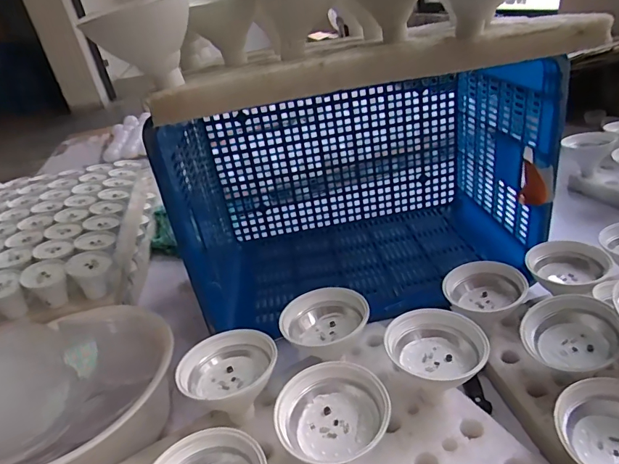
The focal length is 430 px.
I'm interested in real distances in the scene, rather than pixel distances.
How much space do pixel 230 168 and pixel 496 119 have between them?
0.55 m

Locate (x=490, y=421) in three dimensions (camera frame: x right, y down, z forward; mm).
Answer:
(206, 215, 477)

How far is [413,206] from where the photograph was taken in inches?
40.56

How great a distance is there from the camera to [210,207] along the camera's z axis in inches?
34.35

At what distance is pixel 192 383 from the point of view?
1.653 ft

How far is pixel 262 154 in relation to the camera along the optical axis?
942 millimetres

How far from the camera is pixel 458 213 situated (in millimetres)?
989

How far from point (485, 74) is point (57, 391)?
839 mm

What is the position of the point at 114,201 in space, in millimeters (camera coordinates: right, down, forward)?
(-402, -64, 914)

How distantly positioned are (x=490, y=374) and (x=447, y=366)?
0.14 meters

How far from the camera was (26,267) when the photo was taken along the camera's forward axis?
71.5 cm

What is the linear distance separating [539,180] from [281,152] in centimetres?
52.1

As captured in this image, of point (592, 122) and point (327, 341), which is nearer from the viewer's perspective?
point (327, 341)

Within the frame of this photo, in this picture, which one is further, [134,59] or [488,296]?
[488,296]

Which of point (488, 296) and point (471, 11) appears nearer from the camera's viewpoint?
point (471, 11)

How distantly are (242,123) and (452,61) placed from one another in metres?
0.51

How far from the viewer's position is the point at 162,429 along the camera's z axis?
0.64m

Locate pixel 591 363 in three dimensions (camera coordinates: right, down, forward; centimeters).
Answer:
(33.3, 15.5, 48.7)

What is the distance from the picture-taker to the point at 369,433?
0.43 meters

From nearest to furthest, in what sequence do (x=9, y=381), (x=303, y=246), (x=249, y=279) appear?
(x=9, y=381) → (x=249, y=279) → (x=303, y=246)

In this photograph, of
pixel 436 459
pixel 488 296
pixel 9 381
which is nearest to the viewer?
pixel 436 459

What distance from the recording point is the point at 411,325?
1.661 ft

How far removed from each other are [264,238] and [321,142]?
10.47 inches
